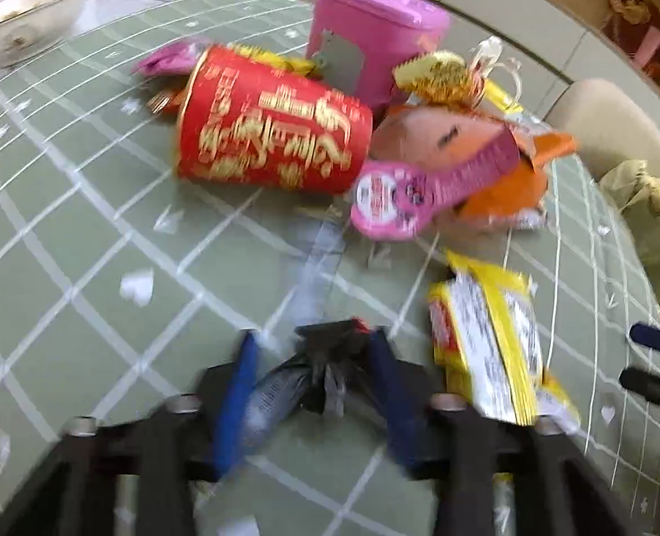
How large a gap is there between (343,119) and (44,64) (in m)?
0.30

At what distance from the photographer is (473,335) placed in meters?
0.14

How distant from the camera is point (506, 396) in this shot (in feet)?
0.38

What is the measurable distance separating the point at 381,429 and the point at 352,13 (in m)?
0.23

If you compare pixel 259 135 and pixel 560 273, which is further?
pixel 560 273

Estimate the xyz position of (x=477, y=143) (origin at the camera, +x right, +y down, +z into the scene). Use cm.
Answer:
(7.1, -5.8, 14.6)

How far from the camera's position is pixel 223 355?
0.12 m

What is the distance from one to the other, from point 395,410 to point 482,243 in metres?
0.15

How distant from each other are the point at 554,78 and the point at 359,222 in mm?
1045

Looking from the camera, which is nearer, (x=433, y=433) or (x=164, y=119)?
(x=433, y=433)

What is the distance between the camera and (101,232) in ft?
0.45

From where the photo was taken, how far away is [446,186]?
155 mm

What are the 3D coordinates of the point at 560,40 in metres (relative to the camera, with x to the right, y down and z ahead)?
(0.678, -0.641, 0.659)

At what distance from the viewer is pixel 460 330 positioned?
13.7 cm

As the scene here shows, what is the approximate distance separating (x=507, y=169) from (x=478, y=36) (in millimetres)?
975

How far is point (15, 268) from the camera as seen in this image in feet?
0.37

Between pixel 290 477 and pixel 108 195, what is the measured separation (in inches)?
6.13

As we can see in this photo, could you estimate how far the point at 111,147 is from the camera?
0.16 m

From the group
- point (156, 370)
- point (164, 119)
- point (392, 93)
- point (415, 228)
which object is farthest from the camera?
point (392, 93)

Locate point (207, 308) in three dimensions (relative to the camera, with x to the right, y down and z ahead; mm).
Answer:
(-50, 17, 133)

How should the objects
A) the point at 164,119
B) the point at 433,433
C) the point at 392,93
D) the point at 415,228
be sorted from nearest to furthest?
the point at 433,433 → the point at 415,228 → the point at 164,119 → the point at 392,93

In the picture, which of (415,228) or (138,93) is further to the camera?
(138,93)

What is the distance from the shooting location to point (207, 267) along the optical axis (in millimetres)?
144
